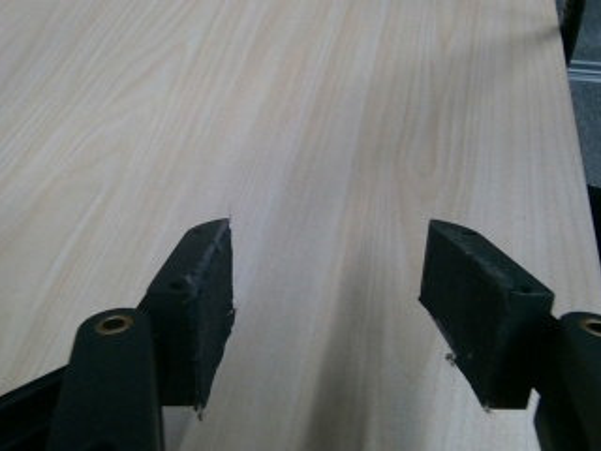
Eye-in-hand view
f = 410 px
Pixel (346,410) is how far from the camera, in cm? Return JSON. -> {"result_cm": 14}
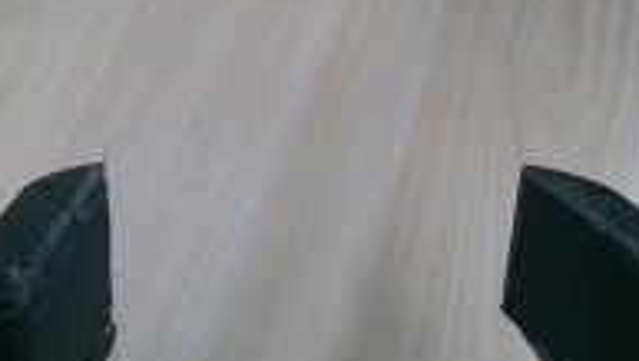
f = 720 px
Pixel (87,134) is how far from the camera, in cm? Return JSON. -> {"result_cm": 20}
